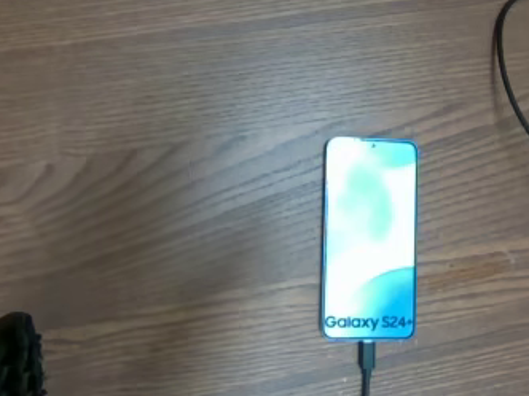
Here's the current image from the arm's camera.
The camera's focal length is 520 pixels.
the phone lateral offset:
right: 6 centimeters
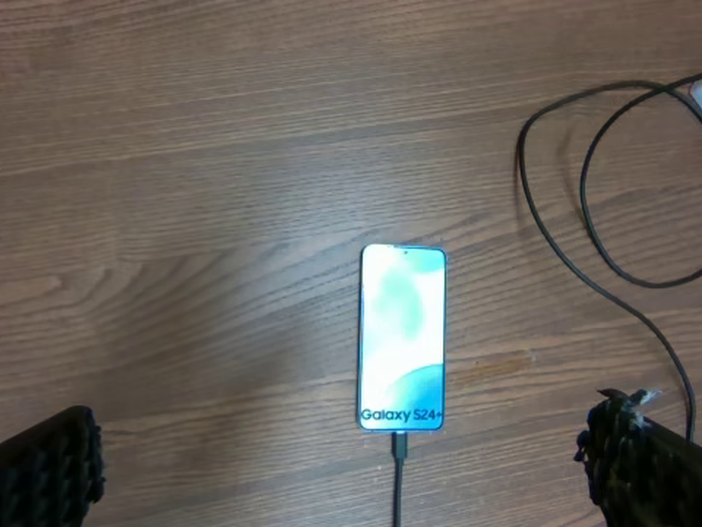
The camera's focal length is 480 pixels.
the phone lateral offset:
right: 6 centimeters
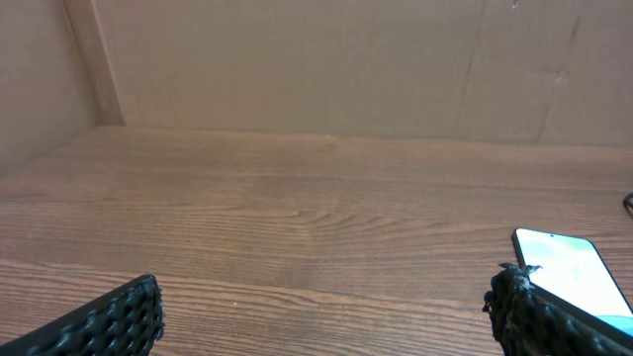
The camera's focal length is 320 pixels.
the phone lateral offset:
right: 24 centimeters
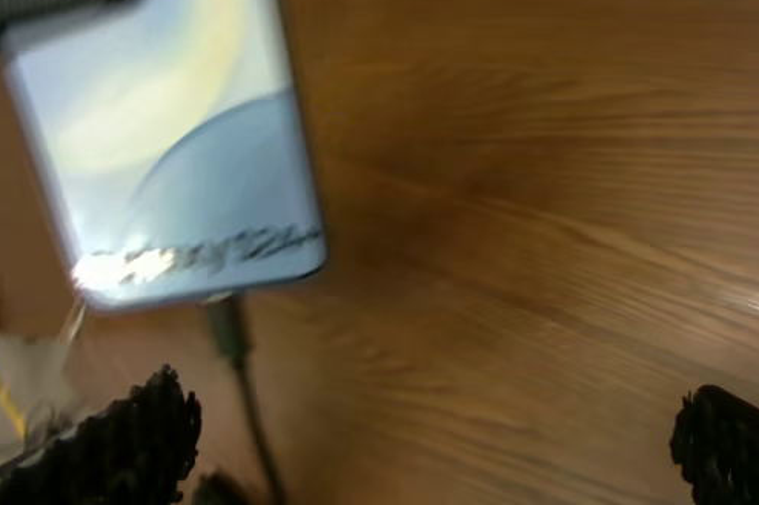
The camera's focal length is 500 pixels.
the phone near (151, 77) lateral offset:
left: 8 centimeters
